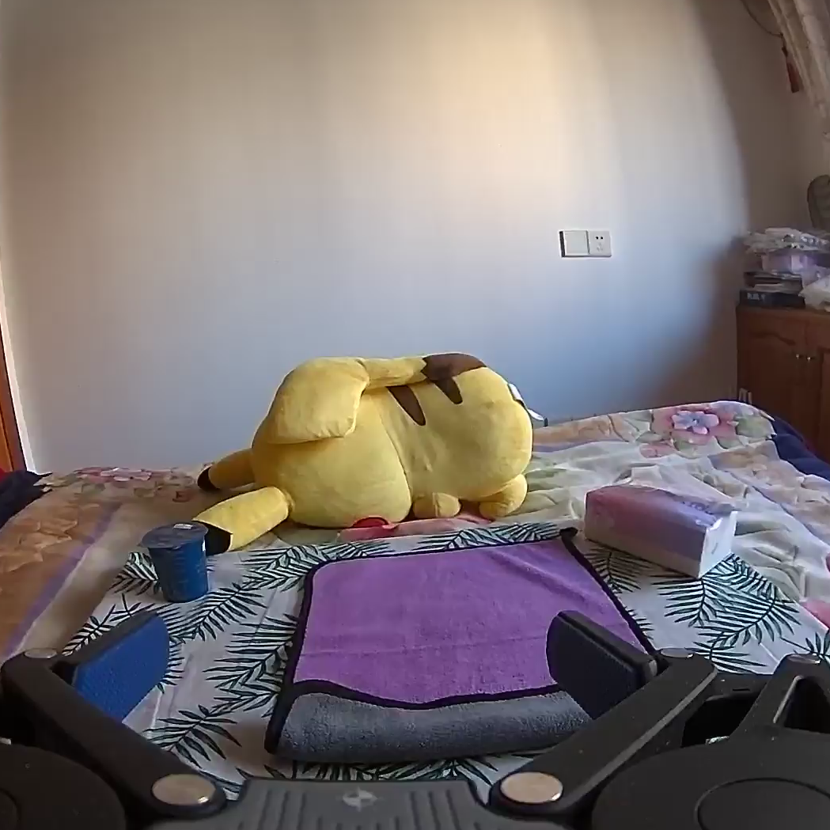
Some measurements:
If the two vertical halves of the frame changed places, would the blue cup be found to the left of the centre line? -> no
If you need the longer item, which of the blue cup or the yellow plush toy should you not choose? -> the blue cup
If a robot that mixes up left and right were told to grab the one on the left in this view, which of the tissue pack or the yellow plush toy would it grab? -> the tissue pack
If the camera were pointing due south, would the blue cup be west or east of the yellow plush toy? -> east
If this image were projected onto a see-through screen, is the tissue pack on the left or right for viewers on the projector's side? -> right
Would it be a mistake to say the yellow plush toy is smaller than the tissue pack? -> yes
